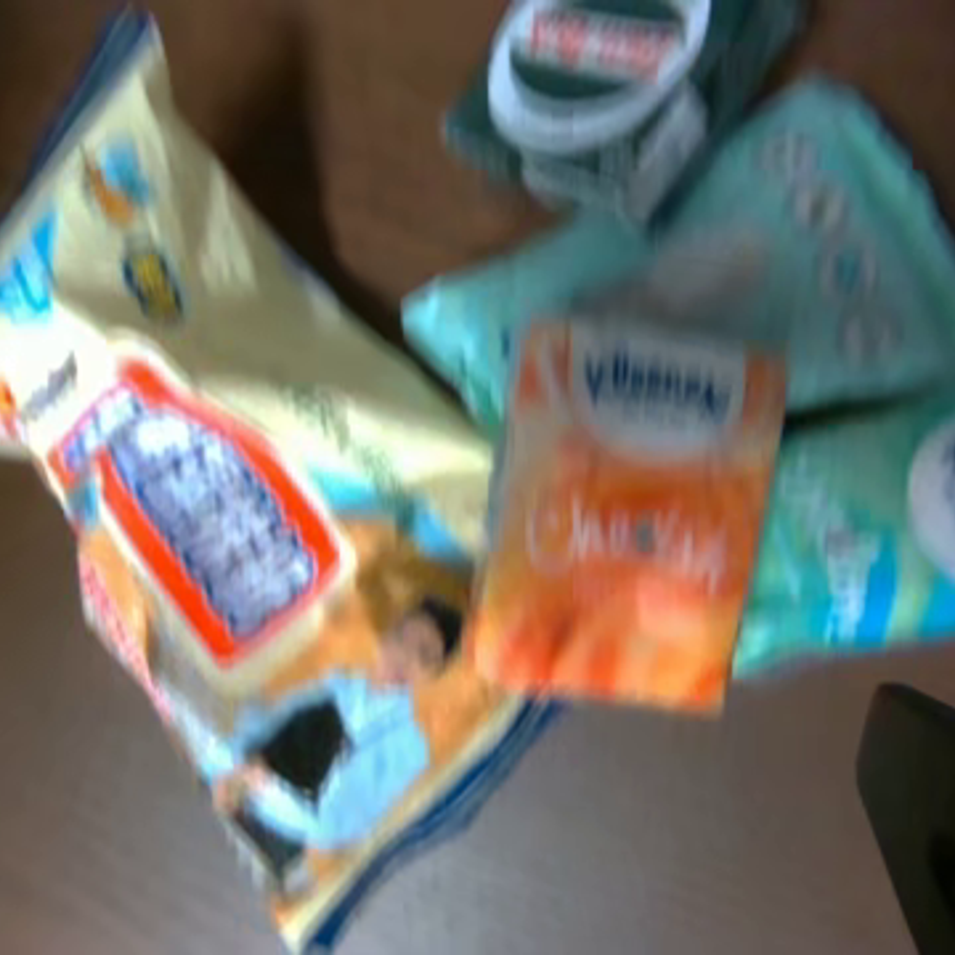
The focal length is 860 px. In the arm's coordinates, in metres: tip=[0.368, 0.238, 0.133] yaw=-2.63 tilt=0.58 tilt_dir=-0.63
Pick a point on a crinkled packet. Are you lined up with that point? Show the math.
Crinkled packet: at (263, 468)
Spot straight below the gripper: (501, 685)
Gap right in the image ≈ -0.064 m
Gap up in the image ≈ 0.047 m
Image right, in the arm's axes = (cos(yaw), sin(yaw)) = (cos(-2.63), sin(-2.63)) = (-0.872, -0.490)
Image up, in the arm's axes = (-sin(yaw), cos(yaw)) = (0.490, -0.872)
Move = gap right × image right + gap up × image up = -0.064 × (-0.872, -0.490) + 0.047 × (0.490, -0.872) = (0.079, -0.010) m
New position = tip + move = (0.368, 0.238) + (0.079, -0.010) = (0.447, 0.228) m
Distance to move = √(0.079² + (-0.010)²) = 0.080 m
Lined up (within 0.02 m)? 0.080 ≥ 0.02, so no
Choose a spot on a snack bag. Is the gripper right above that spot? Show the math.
Snack bag: at (648, 412)
Spot straight below the gripper: (501, 685)
Gap right in the image ≈ 0.029 m
Gap up in the image ≈ 0.054 m
Image right, in the arm's axes = (cos(yaw), sin(yaw)) = (cos(-2.63), sin(-2.63)) = (-0.872, -0.490)
Image up, in the arm's axes = (-sin(yaw), cos(yaw)) = (0.490, -0.872)
Move = gap right × image right + gap up × image up = 0.029 × (-0.872, -0.490) + 0.054 × (0.490, -0.872) = (0.001, -0.061) m
New position = tip + move = (0.368, 0.238) + (0.001, -0.061) = (0.369, 0.177) m
Distance to move = √(0.001² + (-0.061)²) = 0.061 m
Lined up (within 0.02 m)? 0.061 ≥ 0.02, so no
